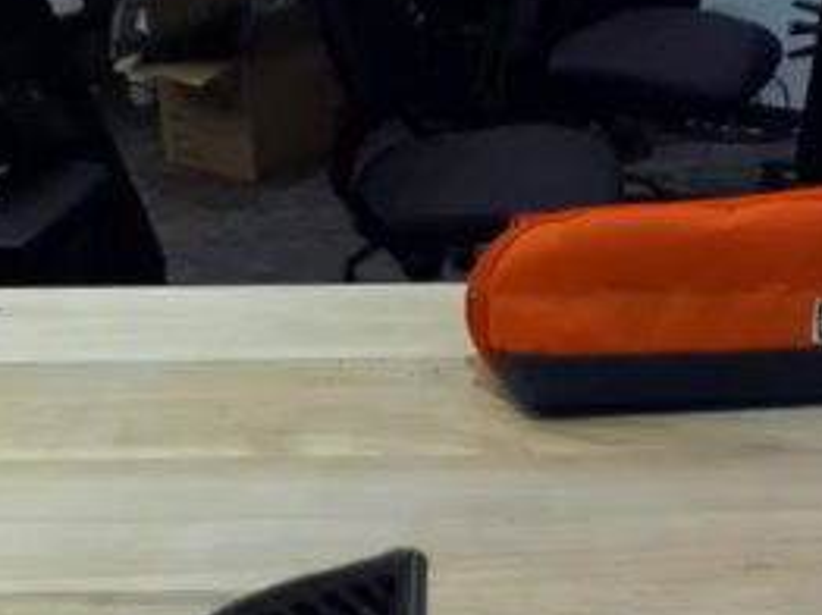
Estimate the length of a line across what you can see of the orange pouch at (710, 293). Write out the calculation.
True size ≈ 9.9 cm
Edge pixels: (705, 201), (718, 407)
Apparent size = sqrt((718 - 705)^2 + (407 - 201)^2) = 206 px
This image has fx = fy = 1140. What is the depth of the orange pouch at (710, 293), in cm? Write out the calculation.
Distance = focal length * true size / apparent size = 1140 * 9.9 / 206 = 54.8 cm
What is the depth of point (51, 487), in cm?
51.1
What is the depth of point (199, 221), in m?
2.775
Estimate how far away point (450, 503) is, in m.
0.499
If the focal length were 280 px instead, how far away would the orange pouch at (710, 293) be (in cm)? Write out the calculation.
Distance = focal length * true size / apparent size = 280 * 9.9 / 206 = 13.5 cm
